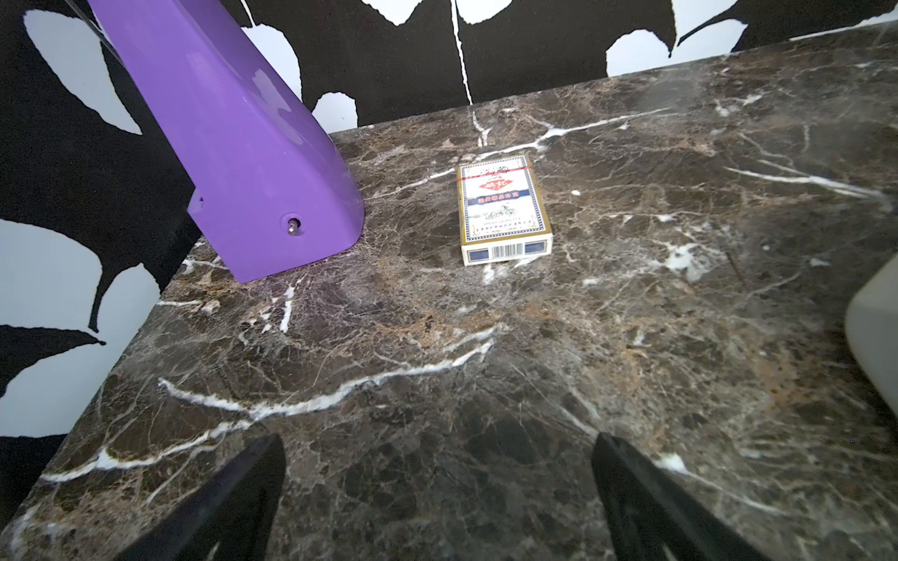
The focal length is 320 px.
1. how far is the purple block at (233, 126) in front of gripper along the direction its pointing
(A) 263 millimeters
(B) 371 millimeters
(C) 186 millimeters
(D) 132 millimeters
D
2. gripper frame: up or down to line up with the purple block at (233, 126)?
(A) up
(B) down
A
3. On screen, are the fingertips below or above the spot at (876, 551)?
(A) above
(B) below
A
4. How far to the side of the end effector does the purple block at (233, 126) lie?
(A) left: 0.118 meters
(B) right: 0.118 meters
A
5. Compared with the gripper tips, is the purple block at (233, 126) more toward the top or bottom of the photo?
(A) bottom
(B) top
B
